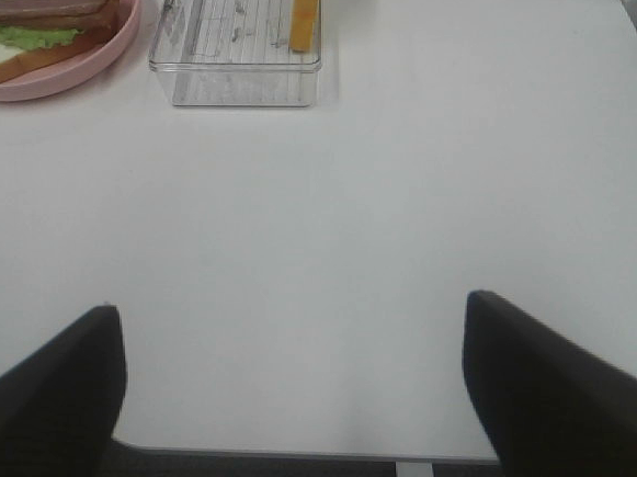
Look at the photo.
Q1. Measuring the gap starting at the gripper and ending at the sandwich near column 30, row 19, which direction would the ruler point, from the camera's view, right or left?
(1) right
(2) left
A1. 2

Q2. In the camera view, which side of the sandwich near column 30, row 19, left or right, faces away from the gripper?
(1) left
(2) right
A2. 1

